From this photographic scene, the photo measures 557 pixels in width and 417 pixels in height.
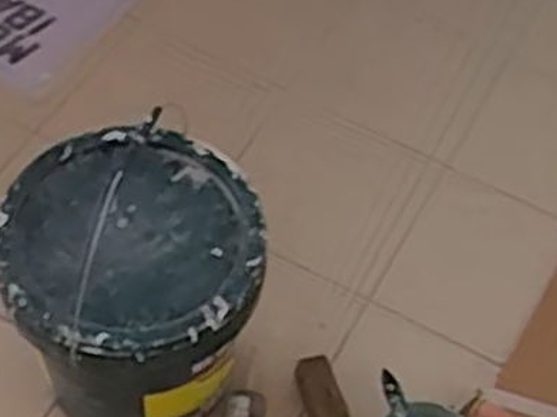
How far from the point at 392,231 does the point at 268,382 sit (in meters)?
0.460

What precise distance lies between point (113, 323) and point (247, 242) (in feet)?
0.614

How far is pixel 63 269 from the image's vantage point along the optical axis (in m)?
1.204

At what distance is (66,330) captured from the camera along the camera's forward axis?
114.1cm

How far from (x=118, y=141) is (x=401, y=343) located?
21.19 inches

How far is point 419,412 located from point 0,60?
1045 millimetres

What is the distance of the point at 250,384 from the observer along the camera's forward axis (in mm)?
1496

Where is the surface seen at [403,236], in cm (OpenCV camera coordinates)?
(22.6, 5.2, 184.1)

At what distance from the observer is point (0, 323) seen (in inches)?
61.03

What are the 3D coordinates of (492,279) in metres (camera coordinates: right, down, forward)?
(0.365, 0.122, 1.739)

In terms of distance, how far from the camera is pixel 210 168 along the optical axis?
1.302 m

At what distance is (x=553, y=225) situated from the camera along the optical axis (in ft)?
5.624

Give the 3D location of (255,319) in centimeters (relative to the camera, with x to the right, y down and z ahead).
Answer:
(-3.4, 16.8, 154.2)

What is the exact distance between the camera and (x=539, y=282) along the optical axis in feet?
5.588

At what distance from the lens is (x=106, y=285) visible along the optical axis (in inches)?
47.14

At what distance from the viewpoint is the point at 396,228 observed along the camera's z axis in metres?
1.838
